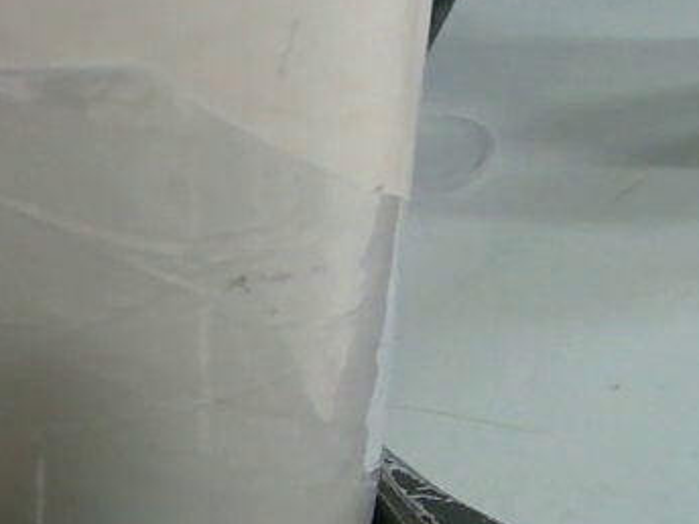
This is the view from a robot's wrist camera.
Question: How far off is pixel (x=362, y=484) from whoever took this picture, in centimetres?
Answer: 10.0 cm

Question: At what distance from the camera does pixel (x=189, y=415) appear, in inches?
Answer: 3.0 in

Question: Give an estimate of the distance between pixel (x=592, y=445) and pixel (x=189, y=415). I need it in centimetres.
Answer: 35.9 cm

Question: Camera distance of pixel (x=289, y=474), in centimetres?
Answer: 8.5 cm

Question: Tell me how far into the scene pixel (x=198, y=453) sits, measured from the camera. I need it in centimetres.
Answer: 7.7 cm

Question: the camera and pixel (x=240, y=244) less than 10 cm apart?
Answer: yes

